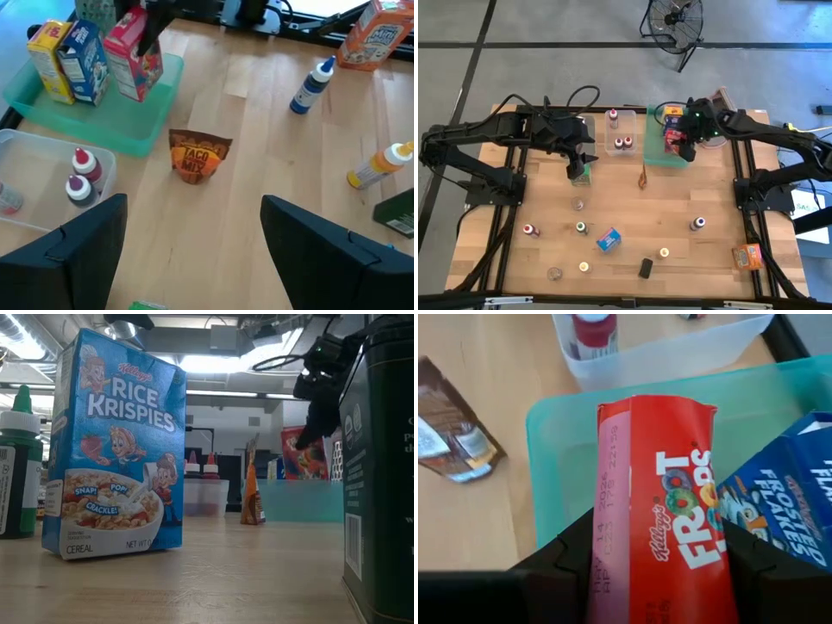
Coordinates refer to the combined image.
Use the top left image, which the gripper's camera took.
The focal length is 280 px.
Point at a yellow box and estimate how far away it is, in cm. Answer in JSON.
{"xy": [48, 50], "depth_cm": 40.4}
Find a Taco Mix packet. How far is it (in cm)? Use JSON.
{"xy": [197, 158], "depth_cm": 38.6}
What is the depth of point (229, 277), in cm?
38.1
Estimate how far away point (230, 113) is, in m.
0.51
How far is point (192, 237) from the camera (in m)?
0.41
